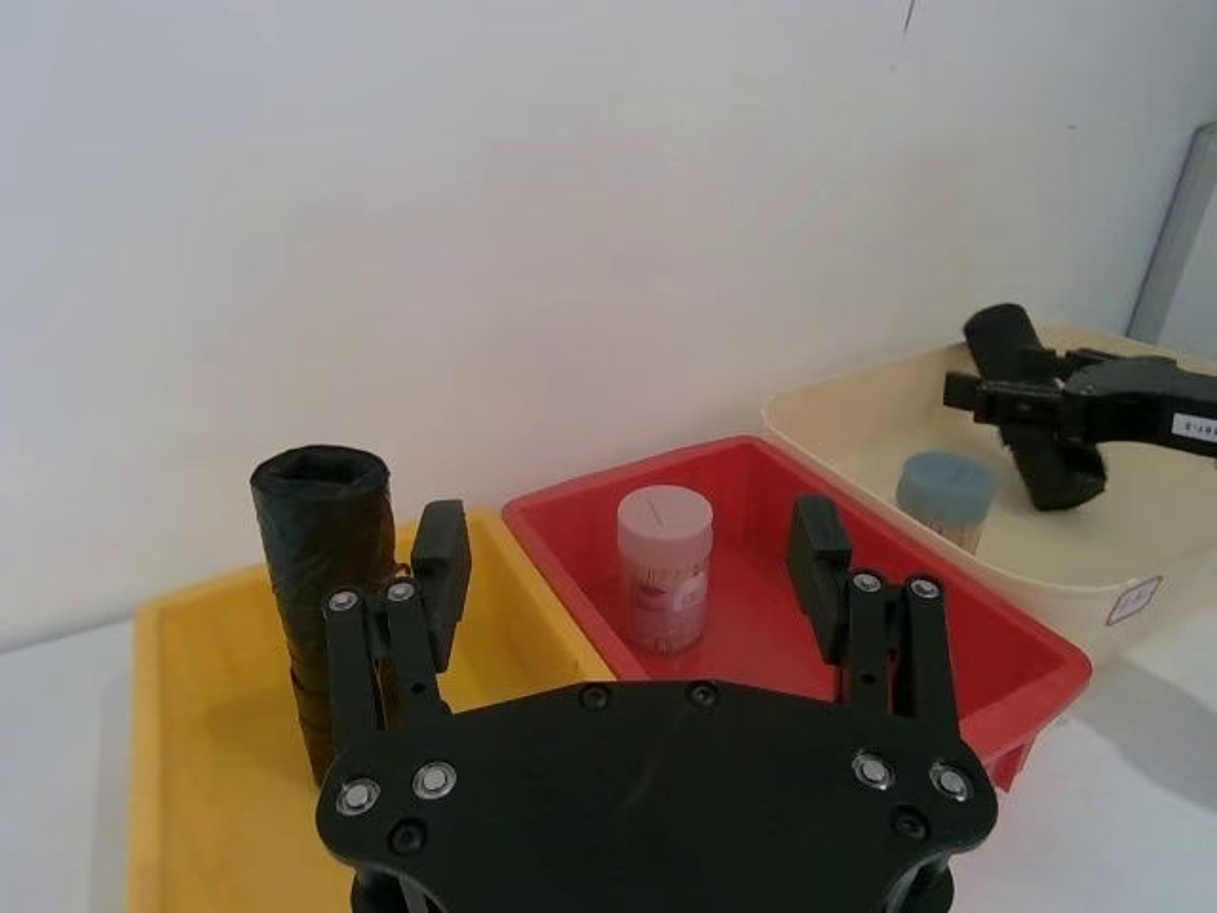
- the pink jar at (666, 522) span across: 4.5 centimeters
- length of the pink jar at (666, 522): 9.4 centimeters
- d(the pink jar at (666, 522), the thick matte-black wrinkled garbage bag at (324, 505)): 18.8 centimeters
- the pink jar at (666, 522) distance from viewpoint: 39.8 centimeters
